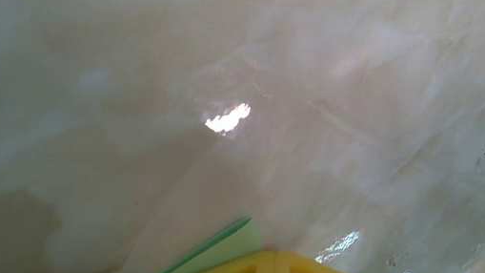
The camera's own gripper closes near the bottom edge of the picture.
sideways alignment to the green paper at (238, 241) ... Left by 0.8 centimeters.
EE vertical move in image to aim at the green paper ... Up.
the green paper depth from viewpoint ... 8.3 centimeters.
